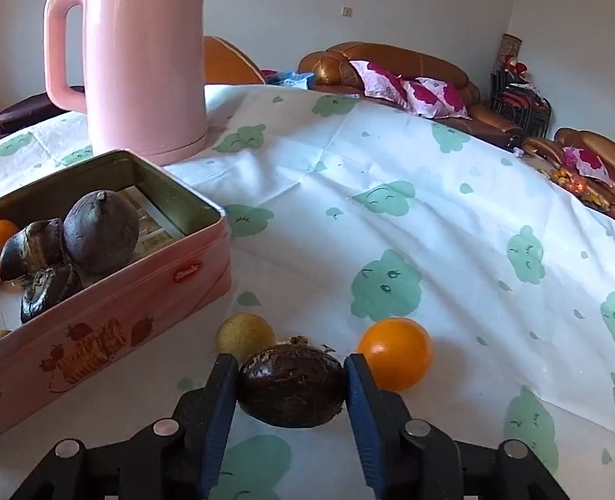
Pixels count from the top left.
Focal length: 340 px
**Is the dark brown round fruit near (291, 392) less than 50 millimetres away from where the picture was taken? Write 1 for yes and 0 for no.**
0

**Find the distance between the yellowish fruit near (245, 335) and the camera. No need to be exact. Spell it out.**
one hundred forty-four millimetres

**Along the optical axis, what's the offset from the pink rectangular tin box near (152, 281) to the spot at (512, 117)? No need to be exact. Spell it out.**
two thousand eight hundred ninety-two millimetres

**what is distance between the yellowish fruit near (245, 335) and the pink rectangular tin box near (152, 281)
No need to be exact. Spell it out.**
forty-nine millimetres

